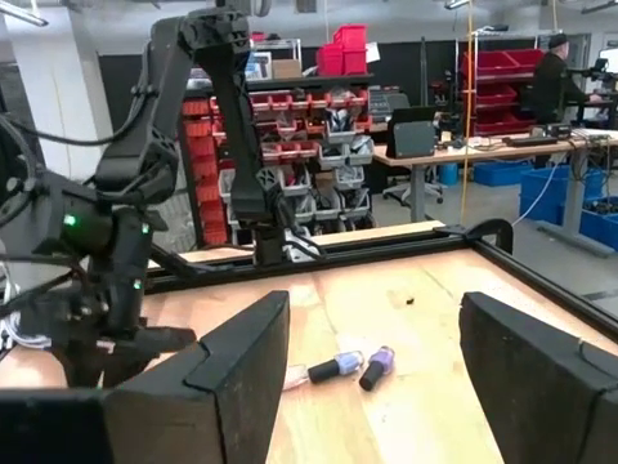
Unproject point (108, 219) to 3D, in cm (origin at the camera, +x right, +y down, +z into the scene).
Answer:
(-19.0, -1.2, 40.7)

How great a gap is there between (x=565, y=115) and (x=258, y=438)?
4104 millimetres

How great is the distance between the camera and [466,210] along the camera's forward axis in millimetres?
3494

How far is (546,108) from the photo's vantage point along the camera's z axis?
11.133 ft

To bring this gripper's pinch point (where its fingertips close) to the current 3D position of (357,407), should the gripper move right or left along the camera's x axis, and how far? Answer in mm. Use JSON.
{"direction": "right", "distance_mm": 30}

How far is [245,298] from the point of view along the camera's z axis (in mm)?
636

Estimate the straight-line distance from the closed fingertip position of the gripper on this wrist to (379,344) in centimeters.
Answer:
40.5

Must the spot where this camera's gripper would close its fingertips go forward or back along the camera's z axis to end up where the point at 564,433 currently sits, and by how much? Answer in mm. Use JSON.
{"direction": "back", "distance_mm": 45}

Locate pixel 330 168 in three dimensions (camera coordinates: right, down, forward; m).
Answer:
(0.117, -0.341, 2.238)

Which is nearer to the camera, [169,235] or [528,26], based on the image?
[169,235]

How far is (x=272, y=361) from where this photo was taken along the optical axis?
0.087m

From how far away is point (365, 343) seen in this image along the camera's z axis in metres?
0.497

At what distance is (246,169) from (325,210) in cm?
166.5

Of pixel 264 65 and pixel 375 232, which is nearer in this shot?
pixel 375 232

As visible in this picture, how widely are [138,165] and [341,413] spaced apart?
314 mm

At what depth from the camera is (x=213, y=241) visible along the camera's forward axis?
262.8 cm

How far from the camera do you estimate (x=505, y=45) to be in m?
4.643

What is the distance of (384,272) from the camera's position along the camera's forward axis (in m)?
0.684

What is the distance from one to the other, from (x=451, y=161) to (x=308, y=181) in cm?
79.0

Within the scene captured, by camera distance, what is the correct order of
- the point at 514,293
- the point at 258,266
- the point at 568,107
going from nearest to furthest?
the point at 514,293
the point at 258,266
the point at 568,107

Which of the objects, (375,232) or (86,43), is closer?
(375,232)

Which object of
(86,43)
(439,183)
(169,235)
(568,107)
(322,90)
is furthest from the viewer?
(86,43)

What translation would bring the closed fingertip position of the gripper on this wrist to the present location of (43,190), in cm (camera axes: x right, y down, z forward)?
(-24.3, -5.5, 25.9)

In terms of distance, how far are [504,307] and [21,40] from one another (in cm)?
564.9

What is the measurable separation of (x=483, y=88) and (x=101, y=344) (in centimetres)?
467.5

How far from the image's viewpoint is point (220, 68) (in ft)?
1.894

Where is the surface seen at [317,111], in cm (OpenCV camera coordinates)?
(4.8, -64.0, 222.5)
